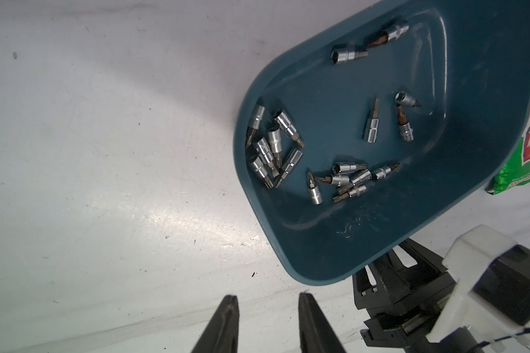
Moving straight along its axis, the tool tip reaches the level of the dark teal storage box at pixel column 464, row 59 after 6.2 in.
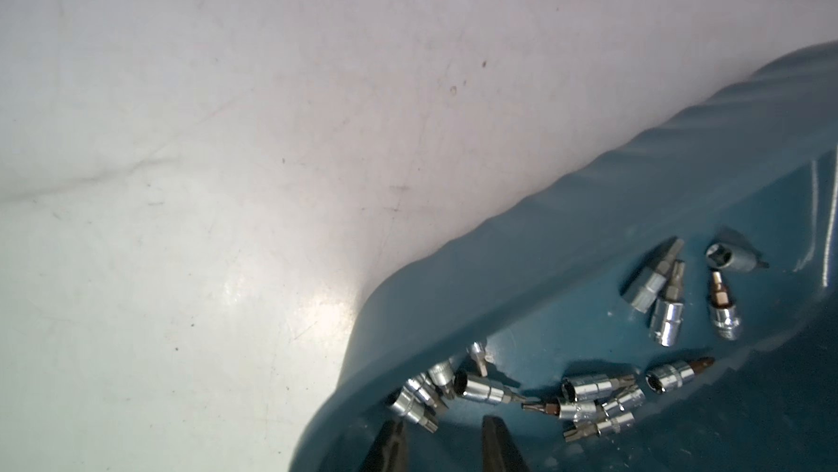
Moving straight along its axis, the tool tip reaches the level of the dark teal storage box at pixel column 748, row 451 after 1.2 in.
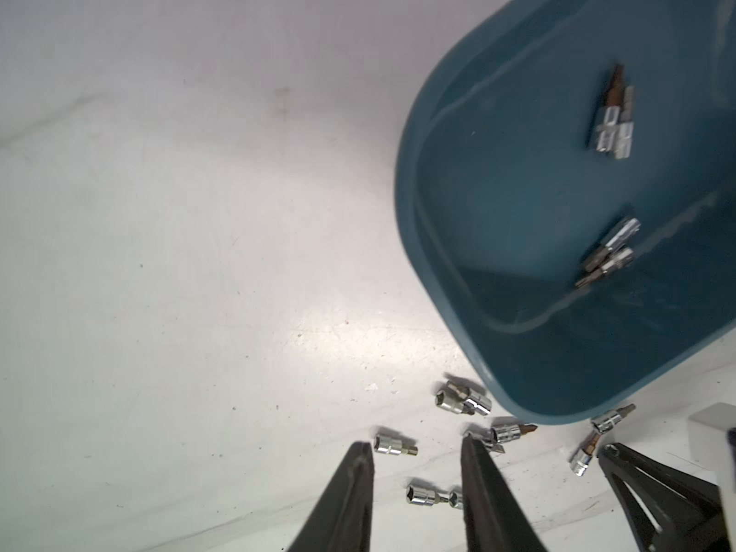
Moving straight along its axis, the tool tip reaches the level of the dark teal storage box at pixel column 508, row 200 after 4.3 in.
